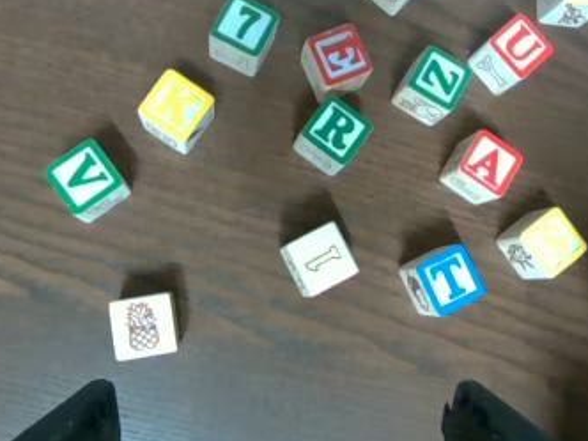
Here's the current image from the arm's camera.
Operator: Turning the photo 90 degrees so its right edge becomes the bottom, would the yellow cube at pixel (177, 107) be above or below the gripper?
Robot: above
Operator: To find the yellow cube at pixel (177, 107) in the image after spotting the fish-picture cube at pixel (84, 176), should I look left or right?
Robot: right
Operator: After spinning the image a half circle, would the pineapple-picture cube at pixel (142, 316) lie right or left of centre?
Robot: right
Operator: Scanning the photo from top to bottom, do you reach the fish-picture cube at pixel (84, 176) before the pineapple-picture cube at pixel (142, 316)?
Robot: yes
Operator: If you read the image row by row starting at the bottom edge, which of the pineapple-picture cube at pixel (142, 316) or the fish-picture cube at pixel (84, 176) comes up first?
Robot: the pineapple-picture cube
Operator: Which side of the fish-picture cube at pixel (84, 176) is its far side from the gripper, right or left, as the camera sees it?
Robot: left
